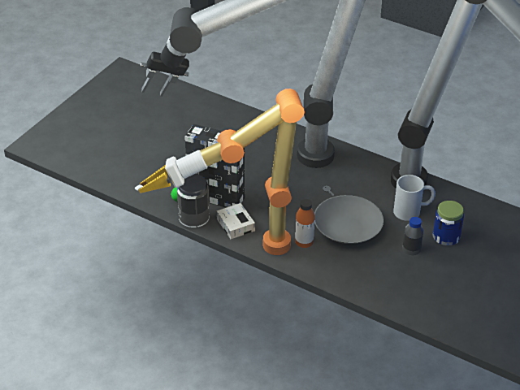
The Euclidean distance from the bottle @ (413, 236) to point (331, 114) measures 0.42m.
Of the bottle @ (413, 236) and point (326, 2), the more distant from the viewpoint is point (326, 2).
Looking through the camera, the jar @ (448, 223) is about 2.79m away.
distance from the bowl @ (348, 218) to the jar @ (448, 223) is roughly 0.28m
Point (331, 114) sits 2.95m from the camera.
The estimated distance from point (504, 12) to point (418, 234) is 0.60m.
